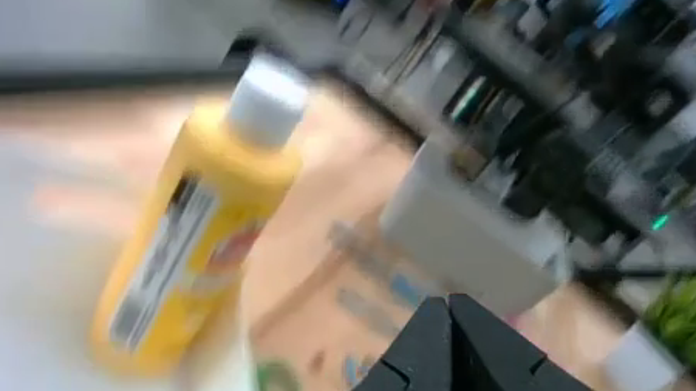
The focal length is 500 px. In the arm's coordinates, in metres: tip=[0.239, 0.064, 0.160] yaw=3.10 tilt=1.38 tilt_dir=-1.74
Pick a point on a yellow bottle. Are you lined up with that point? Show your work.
Yellow bottle: at (200, 224)
Where the gripper would land if lowered vertically: below the picture
Gap right in the picture ≈ -0.057 m
Gap up in the picture ≈ 0.083 m
Picture right, in the arm's axes = (cos(yaw), sin(yaw)) = (cos(3.10), sin(3.10)) = (-0.999, 0.042)
Picture up, in the arm's axes = (-sin(yaw), cos(yaw)) = (-0.042, -0.999)
Move = gap right · picture right + gap up · picture up = -0.057 · (-0.999, 0.042) + 0.083 · (-0.042, -0.999) = (0.053, -0.085) m
Target = tip + move = (0.239, 0.064) + (0.053, -0.085) = (0.292, -0.021) m
Distance to move = √(0.053² + (-0.085)²) = 0.100 m
Lined up (within 0.02 m)? 0.100 ≥ 0.02, so no
